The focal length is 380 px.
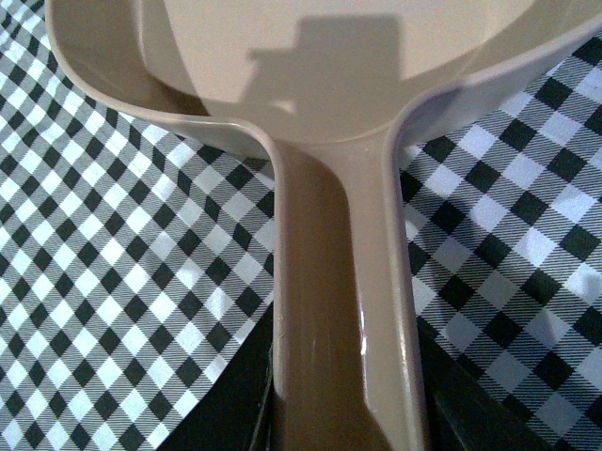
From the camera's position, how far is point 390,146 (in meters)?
0.083

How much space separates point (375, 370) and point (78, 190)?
19.2cm

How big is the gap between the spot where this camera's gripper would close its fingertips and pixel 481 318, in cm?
6.9

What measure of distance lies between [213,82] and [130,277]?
0.335 feet

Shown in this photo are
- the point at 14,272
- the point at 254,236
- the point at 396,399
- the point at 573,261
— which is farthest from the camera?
the point at 14,272

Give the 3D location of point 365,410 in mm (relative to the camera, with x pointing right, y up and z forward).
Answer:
(14, -38, 79)

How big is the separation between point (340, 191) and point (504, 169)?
81 millimetres

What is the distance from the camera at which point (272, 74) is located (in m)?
0.168

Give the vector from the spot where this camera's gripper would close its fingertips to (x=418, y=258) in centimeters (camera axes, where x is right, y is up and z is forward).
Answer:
(3.7, 1.0, 4.5)

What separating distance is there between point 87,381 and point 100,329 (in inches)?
0.99

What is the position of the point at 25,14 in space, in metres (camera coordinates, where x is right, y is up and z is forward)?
(-0.174, 0.137, 0.236)

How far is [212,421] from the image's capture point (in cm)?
6.2

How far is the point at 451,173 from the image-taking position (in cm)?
14.8

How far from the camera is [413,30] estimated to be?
15.6 centimetres

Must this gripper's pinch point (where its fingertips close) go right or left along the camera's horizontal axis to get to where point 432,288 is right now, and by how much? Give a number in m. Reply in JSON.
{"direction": "right", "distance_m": 0.042}

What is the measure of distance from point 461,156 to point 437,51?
44mm

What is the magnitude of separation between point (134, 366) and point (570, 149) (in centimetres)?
20.4

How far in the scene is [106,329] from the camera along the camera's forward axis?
18.2cm

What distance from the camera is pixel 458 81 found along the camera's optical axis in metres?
0.081

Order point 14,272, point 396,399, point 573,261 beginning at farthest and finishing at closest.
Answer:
point 14,272
point 573,261
point 396,399

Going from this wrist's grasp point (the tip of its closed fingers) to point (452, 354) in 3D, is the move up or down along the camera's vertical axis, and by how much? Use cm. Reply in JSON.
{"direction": "down", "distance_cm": 2.5}

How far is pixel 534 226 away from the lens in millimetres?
137

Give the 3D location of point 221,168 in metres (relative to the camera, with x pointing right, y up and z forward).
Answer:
(-0.037, 0.029, 0.178)

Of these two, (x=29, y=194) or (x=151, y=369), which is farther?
(x=29, y=194)

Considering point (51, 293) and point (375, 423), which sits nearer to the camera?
point (375, 423)

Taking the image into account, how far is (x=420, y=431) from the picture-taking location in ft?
0.215

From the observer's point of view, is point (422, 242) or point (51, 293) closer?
point (422, 242)
